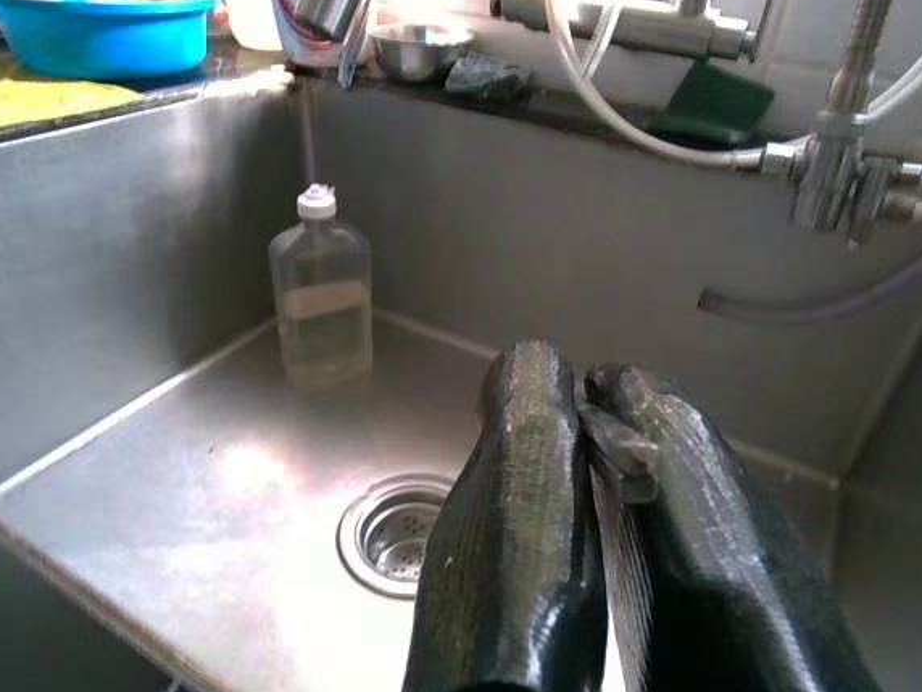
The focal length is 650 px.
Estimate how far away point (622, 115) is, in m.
0.468
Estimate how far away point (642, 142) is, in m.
0.443
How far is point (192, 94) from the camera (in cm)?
48.3
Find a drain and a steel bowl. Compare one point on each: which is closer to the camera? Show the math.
Drain: pixel (384, 529), depth ≈ 46.3 cm
Steel bowl: pixel (413, 54), depth ≈ 51.2 cm
Depths: 46.3 < 51.2
Closer: drain
